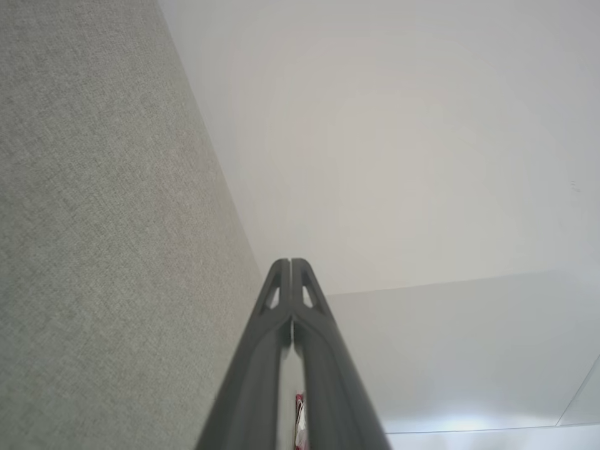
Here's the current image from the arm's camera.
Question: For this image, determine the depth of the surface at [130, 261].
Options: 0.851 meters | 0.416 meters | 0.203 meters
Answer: 0.203 meters

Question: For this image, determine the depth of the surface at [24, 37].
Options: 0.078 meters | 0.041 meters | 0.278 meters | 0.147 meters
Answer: 0.147 meters

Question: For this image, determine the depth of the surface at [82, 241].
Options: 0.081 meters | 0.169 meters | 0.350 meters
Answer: 0.169 meters

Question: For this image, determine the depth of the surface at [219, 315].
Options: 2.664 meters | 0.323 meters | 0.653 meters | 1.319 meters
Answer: 0.323 meters

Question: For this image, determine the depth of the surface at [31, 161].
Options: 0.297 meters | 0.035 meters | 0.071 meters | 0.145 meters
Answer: 0.145 meters

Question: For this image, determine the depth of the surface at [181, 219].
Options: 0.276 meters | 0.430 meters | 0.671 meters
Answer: 0.276 meters

